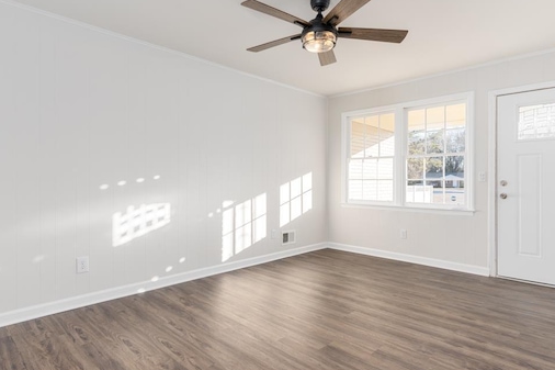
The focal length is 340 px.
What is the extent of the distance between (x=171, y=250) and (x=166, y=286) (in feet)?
1.22

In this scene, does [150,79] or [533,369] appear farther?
[150,79]

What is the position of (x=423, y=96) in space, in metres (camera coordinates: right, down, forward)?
(2.01, -1.22, 4.69)

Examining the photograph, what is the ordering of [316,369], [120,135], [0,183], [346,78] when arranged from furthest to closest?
1. [346,78]
2. [120,135]
3. [0,183]
4. [316,369]

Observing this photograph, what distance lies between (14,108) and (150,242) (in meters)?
1.68

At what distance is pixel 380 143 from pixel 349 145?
1.72ft

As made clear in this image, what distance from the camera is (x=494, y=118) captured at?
4107 millimetres

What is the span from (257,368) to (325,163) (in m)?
4.10

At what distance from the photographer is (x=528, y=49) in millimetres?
3734

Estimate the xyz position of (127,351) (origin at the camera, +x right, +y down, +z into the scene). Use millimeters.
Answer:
(-1004, 1117, 2285)

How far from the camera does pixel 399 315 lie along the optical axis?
9.59 feet

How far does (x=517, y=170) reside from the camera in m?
3.97

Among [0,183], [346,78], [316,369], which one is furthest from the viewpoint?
[346,78]

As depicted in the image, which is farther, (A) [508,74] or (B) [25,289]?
(A) [508,74]

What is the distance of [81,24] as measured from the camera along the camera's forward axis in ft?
10.0

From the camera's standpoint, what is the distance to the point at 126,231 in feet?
11.1

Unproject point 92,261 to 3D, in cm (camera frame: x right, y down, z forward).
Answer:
(-172, 71, 316)

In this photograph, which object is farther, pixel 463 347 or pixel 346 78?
pixel 346 78

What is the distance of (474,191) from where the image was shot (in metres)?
4.28

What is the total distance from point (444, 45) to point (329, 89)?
1.99m

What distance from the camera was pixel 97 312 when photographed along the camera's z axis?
2.95 meters

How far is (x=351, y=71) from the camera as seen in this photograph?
14.5ft

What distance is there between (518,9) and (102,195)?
400 cm
